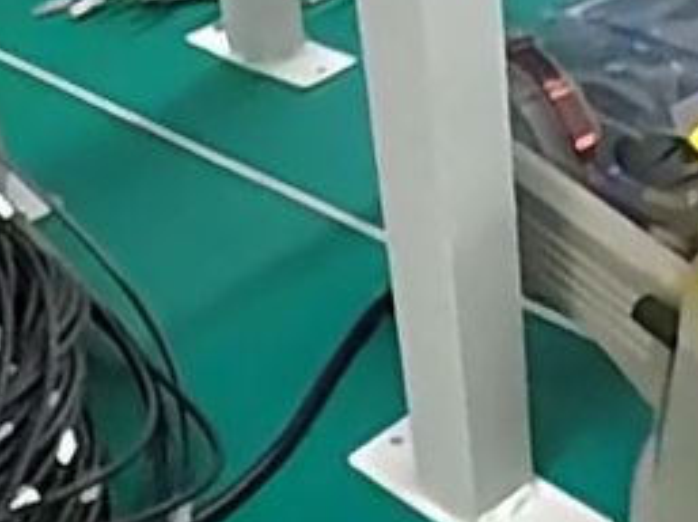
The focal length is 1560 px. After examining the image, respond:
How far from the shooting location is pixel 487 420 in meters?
0.514

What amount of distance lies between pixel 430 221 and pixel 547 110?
11.4 centimetres

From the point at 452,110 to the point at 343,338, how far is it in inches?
7.14

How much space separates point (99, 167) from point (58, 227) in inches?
4.03

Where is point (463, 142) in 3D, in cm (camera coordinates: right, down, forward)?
(3.3, -3.5, 45.7)

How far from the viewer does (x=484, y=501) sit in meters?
0.528

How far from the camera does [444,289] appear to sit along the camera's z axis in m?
0.481

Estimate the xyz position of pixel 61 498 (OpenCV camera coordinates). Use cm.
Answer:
(-9.7, 8.1, 53.6)

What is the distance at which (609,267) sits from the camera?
50.6cm

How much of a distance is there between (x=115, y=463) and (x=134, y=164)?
239 millimetres

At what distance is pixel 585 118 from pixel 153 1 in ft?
1.377

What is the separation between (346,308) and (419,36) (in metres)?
0.211

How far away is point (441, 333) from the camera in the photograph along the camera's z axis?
1.620ft

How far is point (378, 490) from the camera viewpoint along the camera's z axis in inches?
22.11

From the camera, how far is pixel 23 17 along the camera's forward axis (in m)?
0.923

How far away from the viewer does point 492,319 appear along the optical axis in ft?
1.631

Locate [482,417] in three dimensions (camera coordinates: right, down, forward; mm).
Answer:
(44, 52, 511)

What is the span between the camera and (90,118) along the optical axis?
0.819 metres
